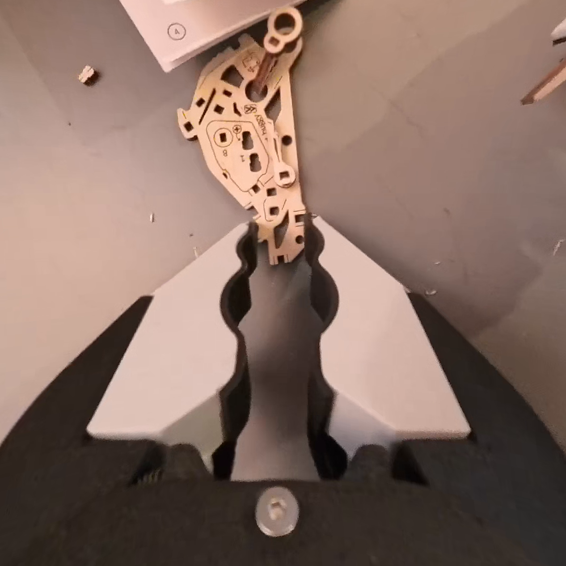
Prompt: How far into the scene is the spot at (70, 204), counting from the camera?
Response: 15.8 centimeters

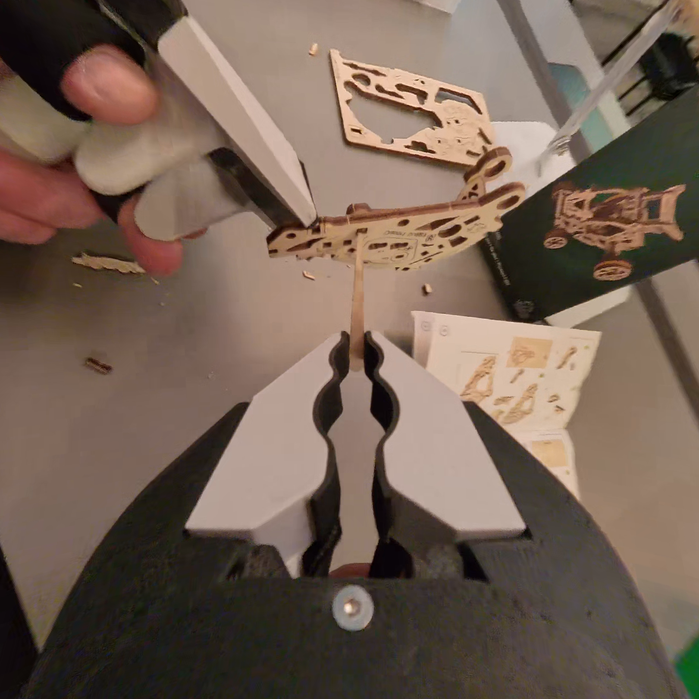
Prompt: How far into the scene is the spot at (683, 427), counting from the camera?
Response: 37.5 centimeters

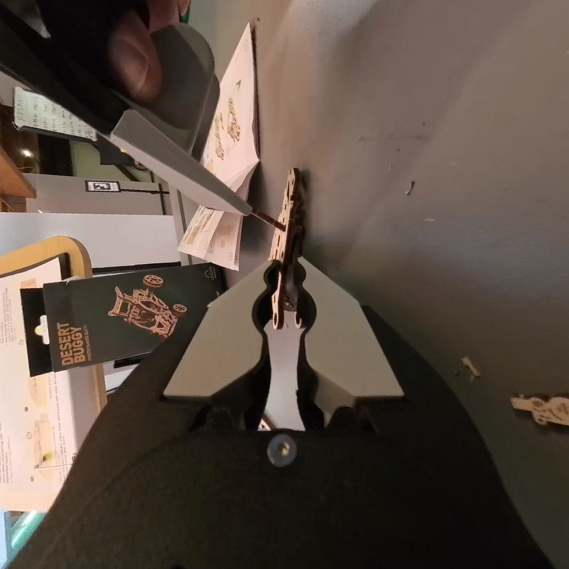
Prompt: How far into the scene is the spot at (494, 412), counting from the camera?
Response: 7.4 centimeters

